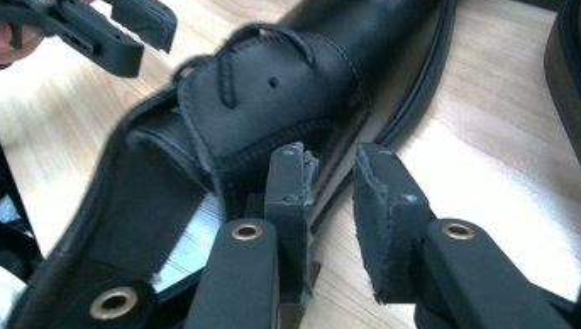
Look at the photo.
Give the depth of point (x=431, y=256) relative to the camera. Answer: approximately 6.7 cm
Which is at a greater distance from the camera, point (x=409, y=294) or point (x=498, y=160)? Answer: point (x=498, y=160)
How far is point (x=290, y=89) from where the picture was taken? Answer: approximately 13.2 cm
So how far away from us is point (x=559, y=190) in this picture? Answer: approximately 15.6 cm
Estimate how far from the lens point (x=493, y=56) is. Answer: approximately 19.2 cm
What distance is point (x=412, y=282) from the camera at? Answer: approximately 7.8 cm
